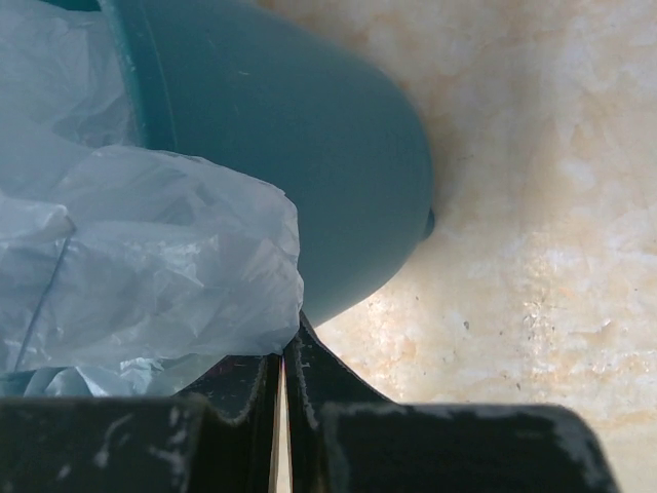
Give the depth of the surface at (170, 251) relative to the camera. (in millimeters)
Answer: about 97 millimeters
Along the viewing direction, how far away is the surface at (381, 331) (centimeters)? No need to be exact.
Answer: about 40 centimeters
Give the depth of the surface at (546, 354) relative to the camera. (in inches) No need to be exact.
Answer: about 13 inches
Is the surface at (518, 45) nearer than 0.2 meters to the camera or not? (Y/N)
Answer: N
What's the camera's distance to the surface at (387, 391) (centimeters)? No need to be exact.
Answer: about 41 centimeters
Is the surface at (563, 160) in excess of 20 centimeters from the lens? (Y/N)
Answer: Y
